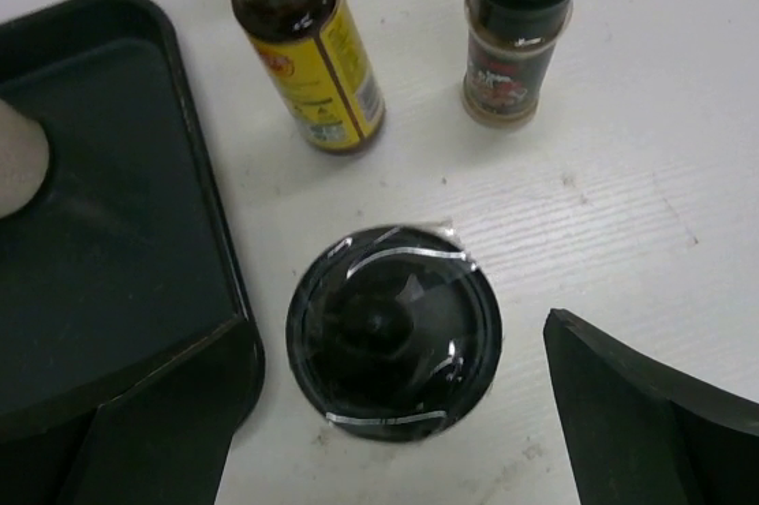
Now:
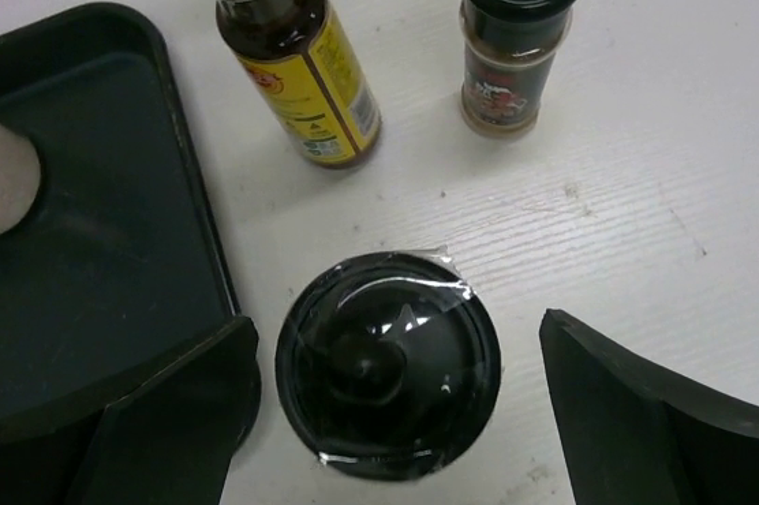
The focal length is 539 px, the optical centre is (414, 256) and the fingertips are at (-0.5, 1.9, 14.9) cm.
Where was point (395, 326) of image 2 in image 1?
[402, 294]
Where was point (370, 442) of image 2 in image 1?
[376, 406]
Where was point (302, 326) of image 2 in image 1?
[312, 295]
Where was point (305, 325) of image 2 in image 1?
[315, 294]
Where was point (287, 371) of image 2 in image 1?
[297, 338]
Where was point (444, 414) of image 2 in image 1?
[447, 378]
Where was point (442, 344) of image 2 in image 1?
[447, 312]
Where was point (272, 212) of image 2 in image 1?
[277, 196]
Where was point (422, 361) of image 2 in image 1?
[428, 326]
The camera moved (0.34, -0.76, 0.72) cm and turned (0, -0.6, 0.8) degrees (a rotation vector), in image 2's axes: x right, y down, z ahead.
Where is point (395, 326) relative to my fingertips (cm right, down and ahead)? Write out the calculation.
Match in image 1: (402, 294)
Lens distortion: small
Without the rotation = (402, 294) rotated by (0, 0.6, -0.8) degrees = (408, 294)
Disparity in y = 294 - 326 = -32 px
Pixels from centre = 294 - 256 = 38 px
Depth = (focal length × move down - pixels from centre × move ahead) / disparity = (539 × (-0.76) - 38 × 0.72) / (-32) = (-409.64 - 27.36) / (-32) = -437 / (-32) = 13.7 cm
Right of the camera = (x - centre x) × depth / focal length = (395 - 414) × 13.7 / 539 = -0.5 cm
Down from the camera = (y - centre y) × depth / focal length = (326 - 256) × 13.7 / 539 = 1.8 cm
From the fingertips = (right, down, depth) - fingertips = (-0.5, 1.8, 13.7) - (-0.5, 1.9, 14.9) = (0.0, -0.1, -1.2) cm
Would the fingertips close on that exact spot? maybe
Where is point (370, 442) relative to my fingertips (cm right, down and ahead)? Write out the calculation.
Match in image 1: (376, 406)
Lens distortion: small
Without the rotation = (376, 406) rotated by (0, 0.6, -0.8) degrees = (384, 406)
Disparity in y = 406 - 442 = -36 px
Pixels from centre = 406 - 256 = 150 px
Depth = (focal length × move down - pixels from centre × move ahead) / disparity = (539 × (-0.76) - 150 × 0.72) / (-36) = (-409.64 - 108) / (-36) = -517.64 / (-36) = 14.4 cm
Right of the camera = (x - centre x) × depth / focal length = (370 - 414) × 14.4 / 539 = -1.2 cm
Down from the camera = (y - centre y) × depth / focal length = (442 - 256) × 14.4 / 539 = 5.0 cm
From the fingertips = (right, down, depth) - fingertips = (-1.2, 5.0, 14.4) - (-0.5, 1.9, 14.9) = (-0.7, 3.1, -0.5) cm
Would the fingertips close on that exact spot? maybe
